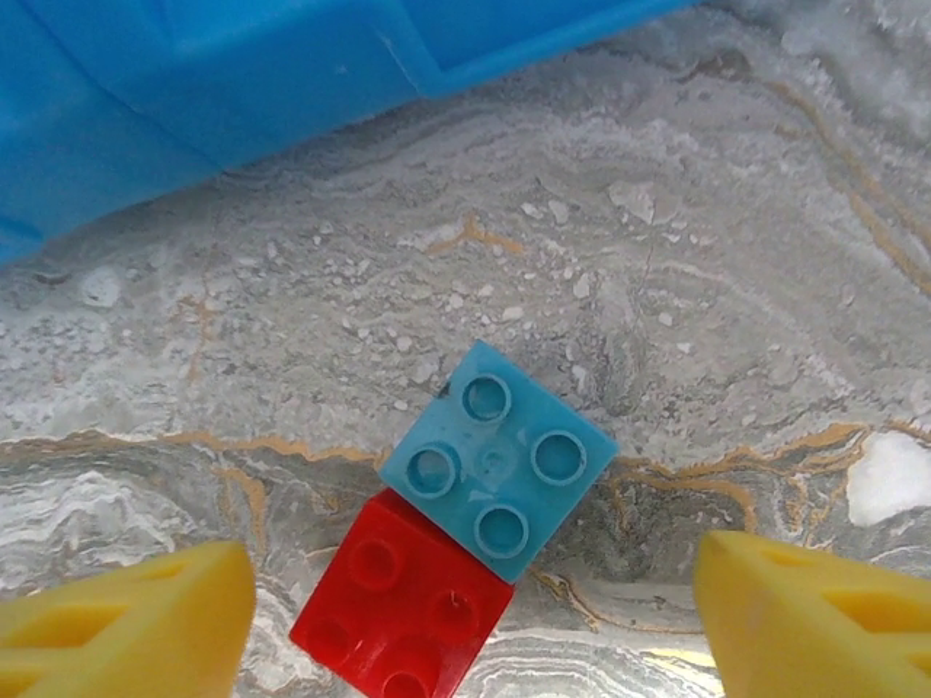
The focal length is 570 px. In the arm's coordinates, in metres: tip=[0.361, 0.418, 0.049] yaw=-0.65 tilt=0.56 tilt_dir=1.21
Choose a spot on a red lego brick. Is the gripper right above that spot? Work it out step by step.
Red lego brick: at (399, 617)
Going straight down, the gripper lands at: (480, 553)
Gap right in the image ≈ -0.015 m
Gap up in the image ≈ -0.013 m
Image right, in the arm's axes = (cos(yaw), sin(yaw)) = (cos(-0.65), sin(-0.65)) = (0.796, -0.605)
Image up, in the arm's axes = (-sin(yaw), cos(yaw)) = (0.605, 0.796)
Move = gap right × image right + gap up × image up = -0.015 × (0.796, -0.605) + (-0.013) × (0.605, 0.796) = (-0.020, -0.001) m
New position = tip + move = (0.361, 0.418) + (-0.020, -0.001) = (0.341, 0.417) m
Distance to move = √((-0.020)² + (-0.001)²) = 0.02002 m
Lined up (within 0.02 m)? 0.02002 ≥ 0.02, so no
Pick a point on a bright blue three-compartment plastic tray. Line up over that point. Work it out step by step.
Bright blue three-compartment plastic tray: at (134, 98)
Going straight down, the gripper lands at: (480, 553)
Gap right in the image ≈ -0.042 m
Gap up in the image ≈ 0.070 m
Image right, in the arm's axes = (cos(yaw), sin(yaw)) = (cos(-0.65), sin(-0.65)) = (0.796, -0.605)
Image up, in the arm's axes = (-sin(yaw), cos(yaw)) = (0.605, 0.796)
Move = gap right × image right + gap up × image up = -0.042 × (0.796, -0.605) + 0.070 × (0.605, 0.796) = (0.009, 0.081) m
New position = tip + move = (0.361, 0.418) + (0.009, 0.081) = (0.370, 0.499) m
Distance to move = √(0.009² + 0.081²) = 0.081 m
Lined up already (within 0.02 m)? 0.081 ≥ 0.02, so no
